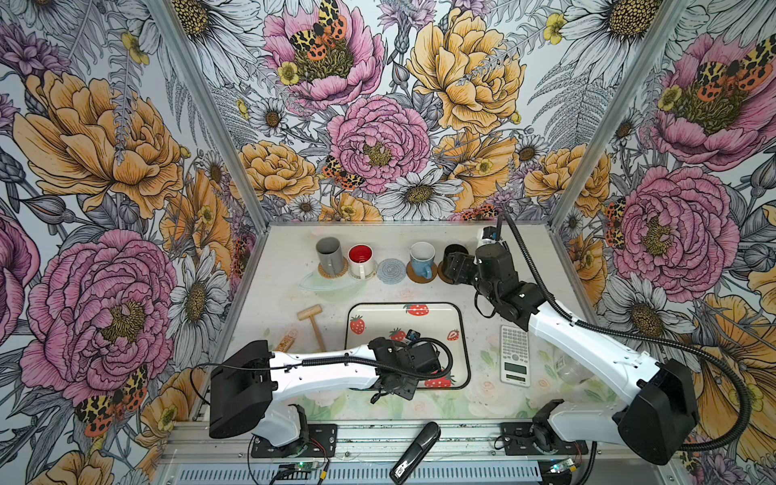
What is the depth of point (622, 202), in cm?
92.4
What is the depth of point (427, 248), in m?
1.025
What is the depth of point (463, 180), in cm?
114.0
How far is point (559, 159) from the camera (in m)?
1.076
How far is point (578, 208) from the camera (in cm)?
114.6
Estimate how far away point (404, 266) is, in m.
1.102
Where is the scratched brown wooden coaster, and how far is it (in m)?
(440, 268), 1.089 m
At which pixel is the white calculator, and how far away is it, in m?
(515, 363), 0.865 m
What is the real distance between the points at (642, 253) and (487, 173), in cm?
52.8
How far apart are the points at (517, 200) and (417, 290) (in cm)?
55.4
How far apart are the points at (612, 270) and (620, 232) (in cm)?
12.3
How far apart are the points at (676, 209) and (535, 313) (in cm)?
52.4
